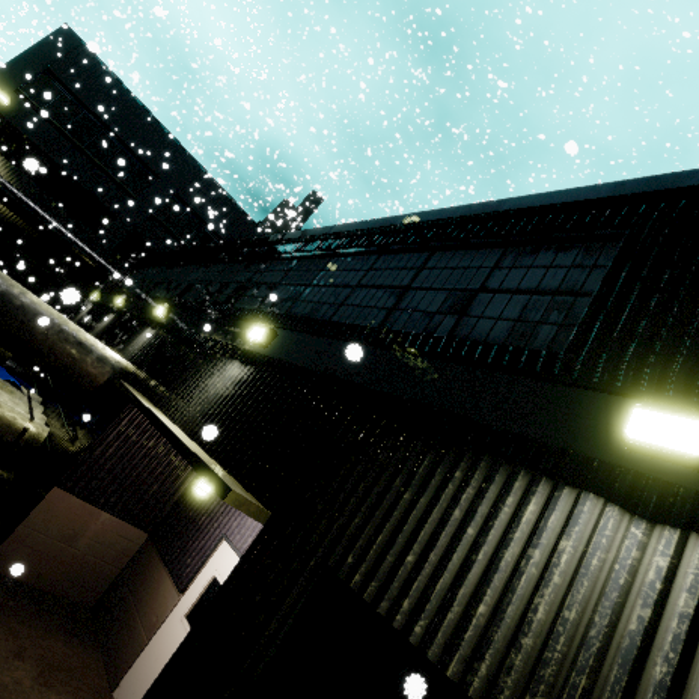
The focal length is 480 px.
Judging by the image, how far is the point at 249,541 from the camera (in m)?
8.05

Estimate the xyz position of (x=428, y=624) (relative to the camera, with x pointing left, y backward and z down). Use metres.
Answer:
(-0.51, -3.05, 1.68)

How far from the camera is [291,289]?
874 centimetres

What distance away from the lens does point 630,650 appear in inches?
90.0

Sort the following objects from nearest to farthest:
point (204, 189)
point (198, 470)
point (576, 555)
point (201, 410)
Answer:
point (576, 555) → point (198, 470) → point (201, 410) → point (204, 189)

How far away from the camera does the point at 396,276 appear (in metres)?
6.54

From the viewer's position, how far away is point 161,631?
8.09 metres

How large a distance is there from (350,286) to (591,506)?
506 centimetres

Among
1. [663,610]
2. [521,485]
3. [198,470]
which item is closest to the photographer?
[663,610]

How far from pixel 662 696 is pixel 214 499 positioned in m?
8.43

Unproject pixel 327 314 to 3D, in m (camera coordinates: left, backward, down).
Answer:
(0.29, -7.16, -0.55)

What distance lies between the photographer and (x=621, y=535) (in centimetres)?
260

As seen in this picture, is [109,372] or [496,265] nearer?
[496,265]

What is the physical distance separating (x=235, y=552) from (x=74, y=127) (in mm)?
26628

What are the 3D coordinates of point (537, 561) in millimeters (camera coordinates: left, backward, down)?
(-1120, -2834, 1241)

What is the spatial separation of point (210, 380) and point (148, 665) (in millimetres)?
4219

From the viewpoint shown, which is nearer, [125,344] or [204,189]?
[125,344]

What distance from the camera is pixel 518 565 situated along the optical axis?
289cm

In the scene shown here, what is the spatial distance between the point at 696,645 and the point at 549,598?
72 centimetres

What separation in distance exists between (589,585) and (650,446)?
2.75 ft

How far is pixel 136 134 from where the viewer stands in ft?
90.8

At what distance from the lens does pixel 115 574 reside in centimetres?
1000

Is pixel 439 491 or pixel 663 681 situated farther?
pixel 439 491
